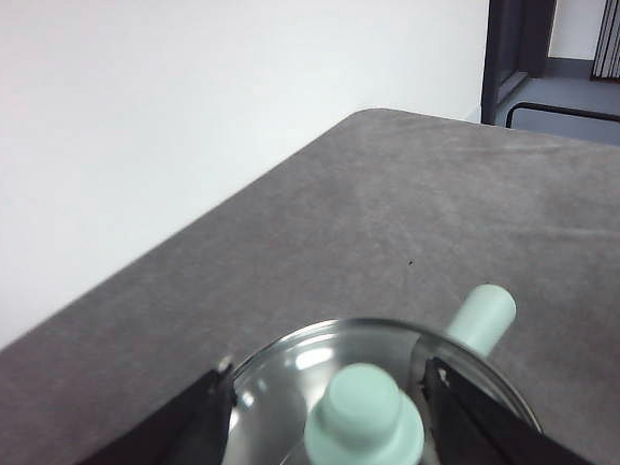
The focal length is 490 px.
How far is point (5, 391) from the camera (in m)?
0.45
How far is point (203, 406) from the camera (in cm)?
9.9
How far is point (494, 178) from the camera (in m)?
0.67
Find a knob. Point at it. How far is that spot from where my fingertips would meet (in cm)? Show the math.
Where the fingertips would meet: pixel (333, 375), depth ~ 12.3 cm
Knob: pixel (364, 426), depth ~ 18.8 cm
Forward = object depth - fingertip depth = 18.8 - 12.3 = 6.5 cm
Right of the fingertips ~ 1.3 cm
Down from the fingertips ~ 3.5 cm
Distance = sqrt(forward**2 + right**2 + down**2) = sqrt(6.5**2 + 1.3**2 + 3.5**2) = 7.5 cm
